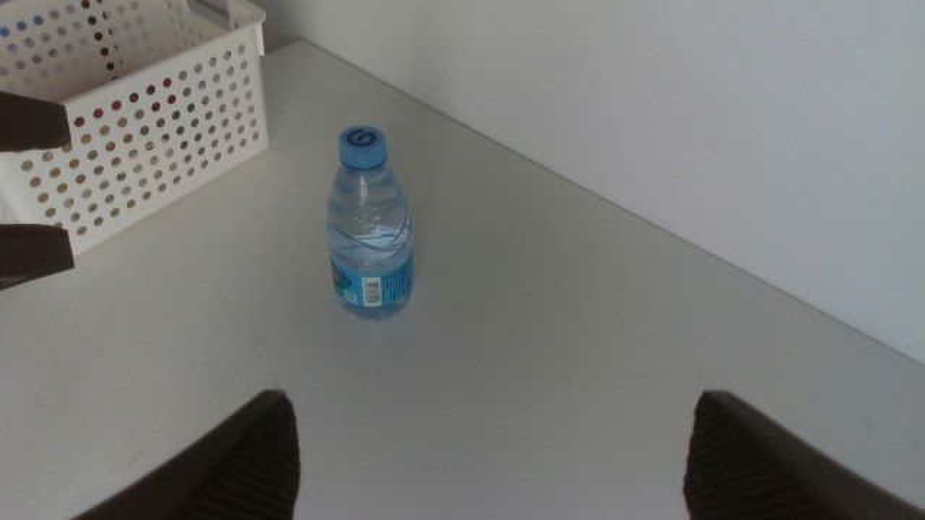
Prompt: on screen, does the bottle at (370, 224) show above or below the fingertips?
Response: In the image, the bottle at (370, 224) is above the fingertips.

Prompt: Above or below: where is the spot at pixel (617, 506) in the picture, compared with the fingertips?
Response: The spot at pixel (617, 506) appears below the fingertips in the picture.

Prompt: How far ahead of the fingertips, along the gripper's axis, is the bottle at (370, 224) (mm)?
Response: Approximately 343 mm.

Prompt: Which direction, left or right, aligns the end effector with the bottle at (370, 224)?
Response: I'm going with left.

